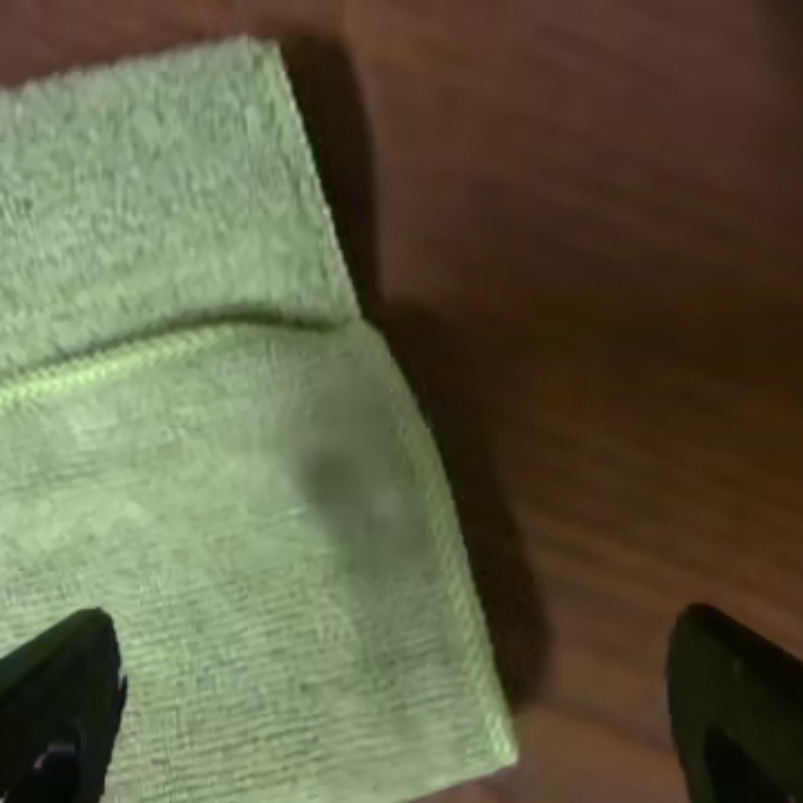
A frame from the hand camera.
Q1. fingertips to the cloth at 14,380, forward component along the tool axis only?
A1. 6.0 cm

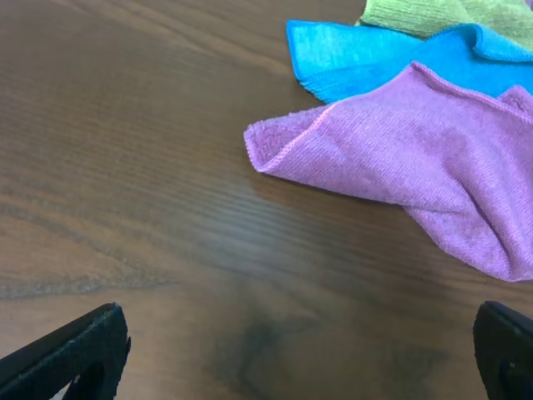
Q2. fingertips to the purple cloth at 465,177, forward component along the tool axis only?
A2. 14.7 cm

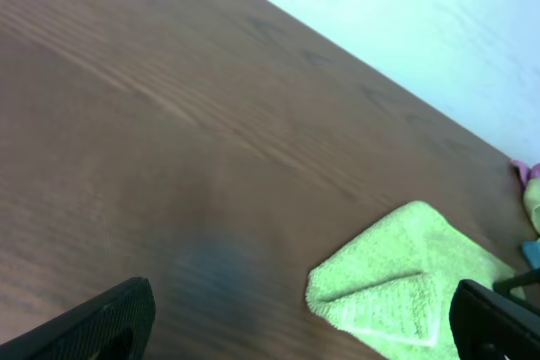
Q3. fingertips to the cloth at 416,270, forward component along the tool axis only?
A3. 19.2 cm

